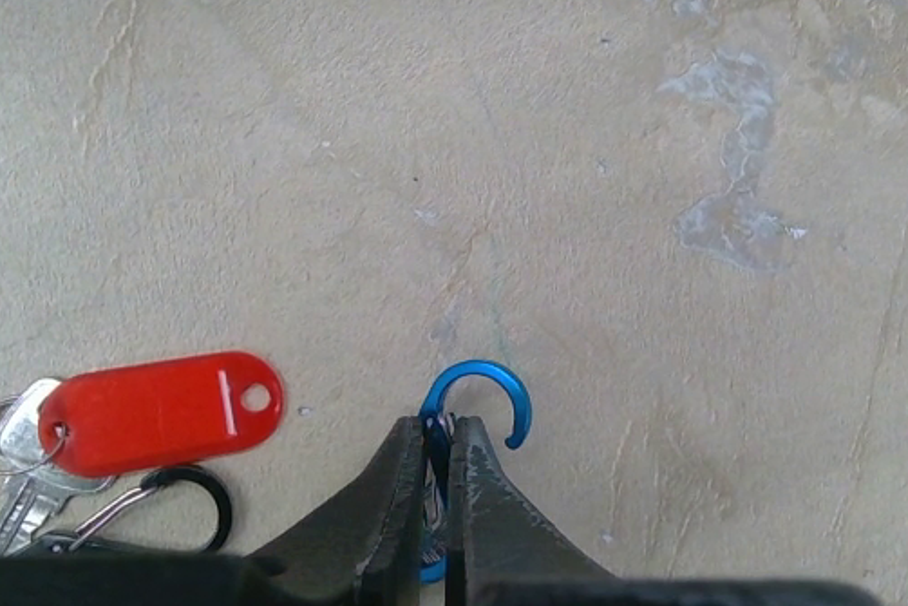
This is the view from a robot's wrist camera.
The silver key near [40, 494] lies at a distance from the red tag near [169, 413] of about 1.2 inches.
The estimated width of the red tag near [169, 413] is 0.9 inches.
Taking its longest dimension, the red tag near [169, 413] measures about 1.9 inches.
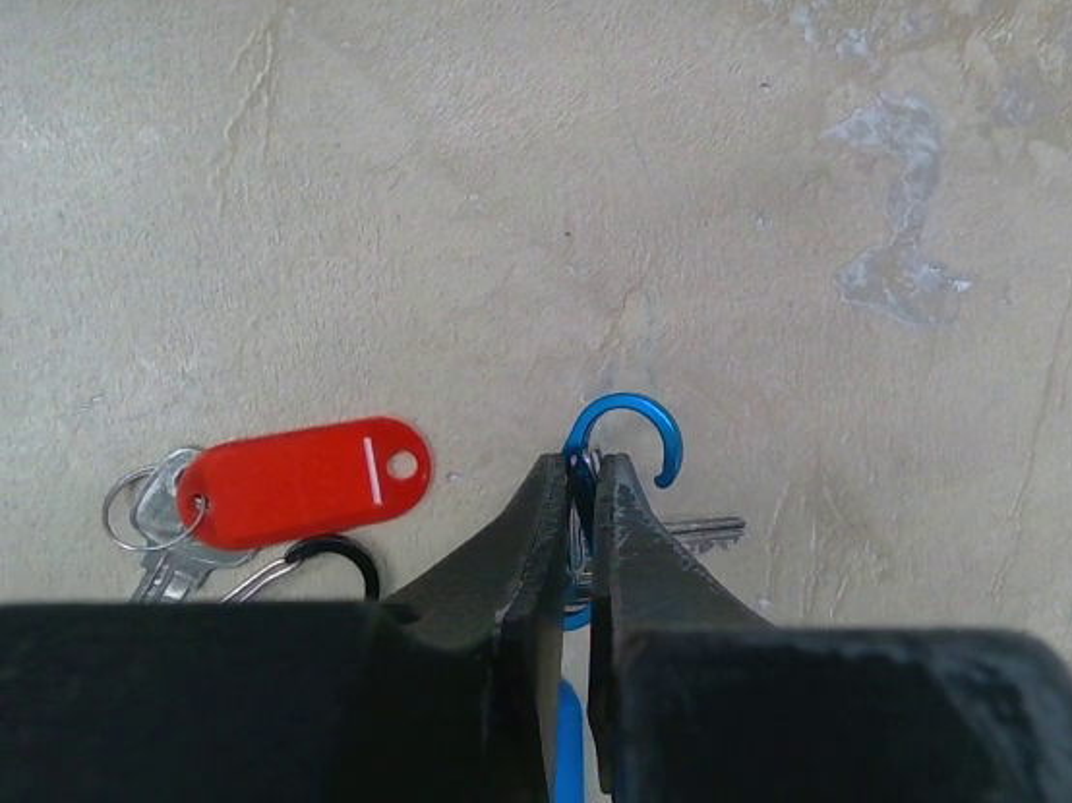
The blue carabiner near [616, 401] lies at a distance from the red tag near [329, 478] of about 2.4 inches.
